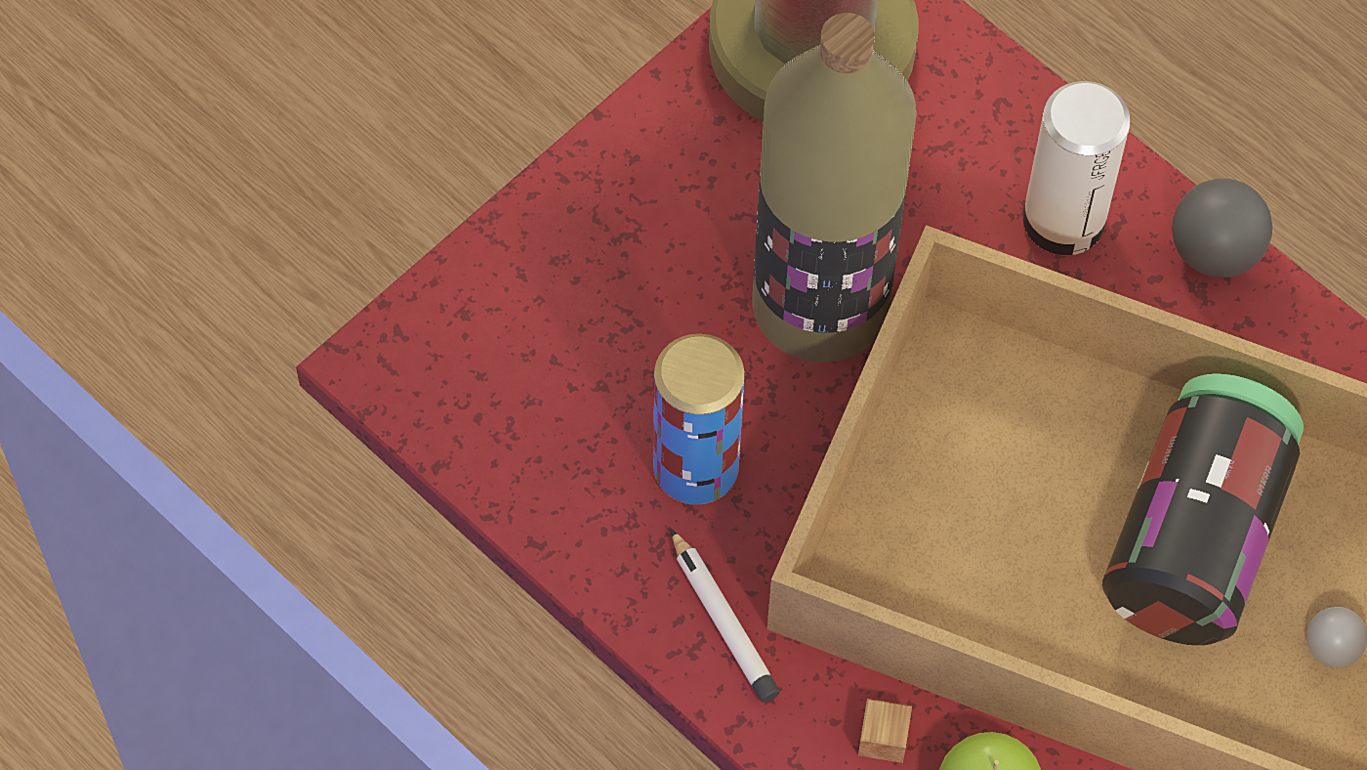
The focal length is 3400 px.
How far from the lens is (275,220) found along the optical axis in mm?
3221

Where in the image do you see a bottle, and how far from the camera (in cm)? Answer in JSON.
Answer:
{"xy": [831, 194], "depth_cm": 196.3}

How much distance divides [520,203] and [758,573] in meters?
0.30

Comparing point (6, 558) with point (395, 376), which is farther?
point (6, 558)

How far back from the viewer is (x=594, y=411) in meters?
2.13

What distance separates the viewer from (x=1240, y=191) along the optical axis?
2.14 m

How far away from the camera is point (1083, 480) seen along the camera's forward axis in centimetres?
211.1

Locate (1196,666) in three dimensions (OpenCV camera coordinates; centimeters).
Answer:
(31.1, 17.0, 205.5)

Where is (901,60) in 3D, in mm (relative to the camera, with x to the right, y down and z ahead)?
(142, -211, 2211)

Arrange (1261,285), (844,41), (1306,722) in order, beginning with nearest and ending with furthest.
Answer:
(844,41)
(1306,722)
(1261,285)

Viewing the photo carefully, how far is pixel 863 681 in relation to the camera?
6.730ft

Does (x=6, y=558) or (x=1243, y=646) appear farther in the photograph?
(x=6, y=558)

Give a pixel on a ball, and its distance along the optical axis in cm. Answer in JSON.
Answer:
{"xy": [1222, 228], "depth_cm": 213.0}

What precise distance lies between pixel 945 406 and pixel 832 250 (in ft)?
0.54

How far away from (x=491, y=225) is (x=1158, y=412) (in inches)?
17.44

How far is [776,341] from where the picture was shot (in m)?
2.15

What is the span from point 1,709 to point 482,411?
1.02m

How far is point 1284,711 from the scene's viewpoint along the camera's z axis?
204.2 cm

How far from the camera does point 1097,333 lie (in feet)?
6.96
